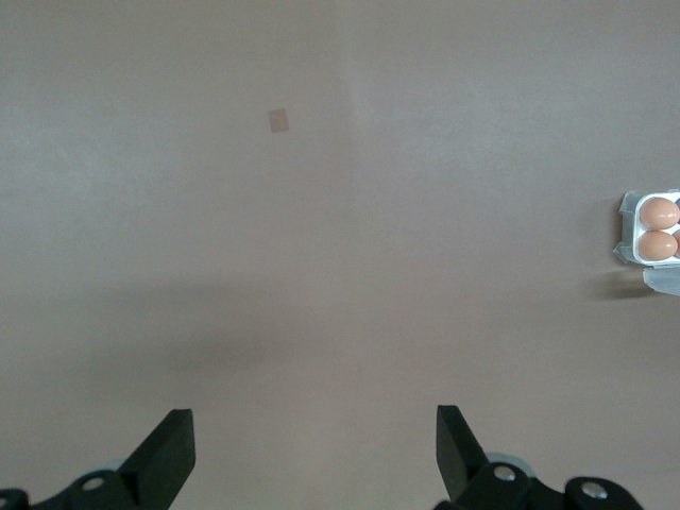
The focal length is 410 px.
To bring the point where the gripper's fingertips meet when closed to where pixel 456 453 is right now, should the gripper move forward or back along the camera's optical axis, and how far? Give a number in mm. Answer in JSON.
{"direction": "back", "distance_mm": 44}

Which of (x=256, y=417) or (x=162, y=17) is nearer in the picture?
(x=162, y=17)

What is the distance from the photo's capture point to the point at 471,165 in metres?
0.569

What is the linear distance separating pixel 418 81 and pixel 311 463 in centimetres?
57.9

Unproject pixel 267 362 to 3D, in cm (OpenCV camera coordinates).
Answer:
(-11.2, 15.2, 60.5)

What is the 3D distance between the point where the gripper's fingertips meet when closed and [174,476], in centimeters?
5.5

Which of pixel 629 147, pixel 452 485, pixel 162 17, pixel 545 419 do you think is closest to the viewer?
pixel 452 485

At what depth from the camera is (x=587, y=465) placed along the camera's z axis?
64.3 centimetres

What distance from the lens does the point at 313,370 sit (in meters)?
0.608

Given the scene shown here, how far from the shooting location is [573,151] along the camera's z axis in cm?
57.0

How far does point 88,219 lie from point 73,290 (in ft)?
0.346

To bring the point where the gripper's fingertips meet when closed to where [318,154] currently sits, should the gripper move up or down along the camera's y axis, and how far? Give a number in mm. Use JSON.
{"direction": "up", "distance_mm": 205}

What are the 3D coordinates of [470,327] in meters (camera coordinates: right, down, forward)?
(0.186, 0.100, 0.604)

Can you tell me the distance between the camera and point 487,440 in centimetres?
63.2

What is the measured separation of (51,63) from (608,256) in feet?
2.658

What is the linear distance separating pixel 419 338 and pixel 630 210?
1.122 feet

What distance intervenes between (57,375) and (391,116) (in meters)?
0.608

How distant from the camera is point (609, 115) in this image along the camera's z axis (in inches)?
22.18

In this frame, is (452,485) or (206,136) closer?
(452,485)

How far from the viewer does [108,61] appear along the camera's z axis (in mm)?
537

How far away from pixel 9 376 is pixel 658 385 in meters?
0.973

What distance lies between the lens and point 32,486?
624 millimetres

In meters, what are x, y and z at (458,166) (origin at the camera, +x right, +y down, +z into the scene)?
(0.159, -0.129, 0.569)

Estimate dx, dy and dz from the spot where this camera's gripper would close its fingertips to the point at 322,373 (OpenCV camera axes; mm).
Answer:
(-21, 106, 445)

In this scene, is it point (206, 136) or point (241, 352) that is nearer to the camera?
point (206, 136)

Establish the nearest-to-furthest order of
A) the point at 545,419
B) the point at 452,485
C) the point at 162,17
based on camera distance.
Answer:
1. the point at 452,485
2. the point at 162,17
3. the point at 545,419

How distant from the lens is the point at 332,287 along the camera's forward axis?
0.590 metres
